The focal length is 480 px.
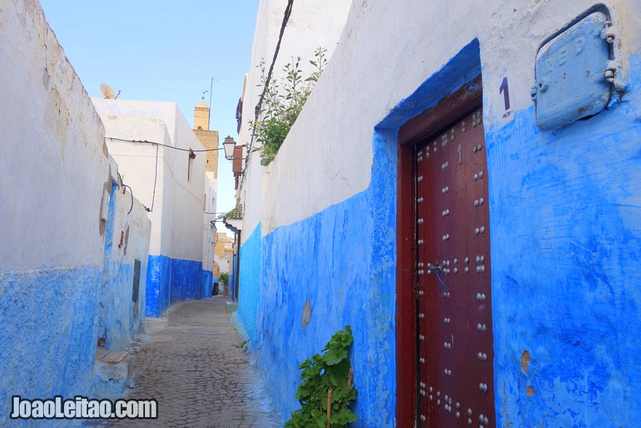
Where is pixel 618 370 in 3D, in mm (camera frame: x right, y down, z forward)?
(677, 355, 1084)

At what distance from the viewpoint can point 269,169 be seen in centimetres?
780

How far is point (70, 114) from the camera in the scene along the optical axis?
12.3ft

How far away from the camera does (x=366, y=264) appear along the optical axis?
272 centimetres

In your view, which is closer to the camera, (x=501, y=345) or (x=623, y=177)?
(x=623, y=177)

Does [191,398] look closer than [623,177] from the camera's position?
No

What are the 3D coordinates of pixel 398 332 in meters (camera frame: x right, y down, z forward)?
(0.42, 0.64, 2.57)

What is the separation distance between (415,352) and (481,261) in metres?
0.82

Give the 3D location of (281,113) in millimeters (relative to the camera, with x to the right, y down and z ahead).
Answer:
(-561, -1446, 6855)

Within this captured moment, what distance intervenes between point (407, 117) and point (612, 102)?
59.3 inches

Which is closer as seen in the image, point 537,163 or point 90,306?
point 537,163

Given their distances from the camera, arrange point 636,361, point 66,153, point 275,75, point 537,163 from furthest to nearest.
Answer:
point 275,75, point 66,153, point 537,163, point 636,361

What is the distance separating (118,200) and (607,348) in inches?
262

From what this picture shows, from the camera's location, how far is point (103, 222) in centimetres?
549

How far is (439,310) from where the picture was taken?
2.31 metres

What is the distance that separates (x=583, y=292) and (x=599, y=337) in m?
0.11

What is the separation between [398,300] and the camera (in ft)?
8.54

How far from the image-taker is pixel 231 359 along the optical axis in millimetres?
7738

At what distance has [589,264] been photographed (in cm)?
119

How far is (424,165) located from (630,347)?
166cm

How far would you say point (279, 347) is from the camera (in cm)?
538

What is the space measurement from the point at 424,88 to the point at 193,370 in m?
5.93

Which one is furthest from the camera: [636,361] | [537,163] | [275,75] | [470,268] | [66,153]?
[275,75]
